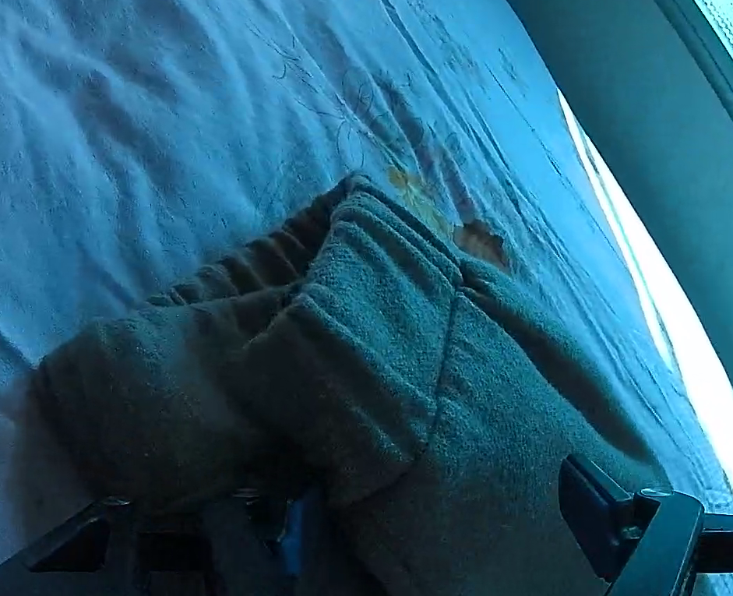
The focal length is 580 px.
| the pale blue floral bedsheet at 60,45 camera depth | 17 cm |
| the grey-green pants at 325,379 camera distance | 12 cm |
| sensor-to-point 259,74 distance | 26 cm |
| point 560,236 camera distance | 53 cm |
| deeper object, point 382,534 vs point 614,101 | point 614,101 |
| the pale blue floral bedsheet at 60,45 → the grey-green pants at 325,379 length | 15 cm |
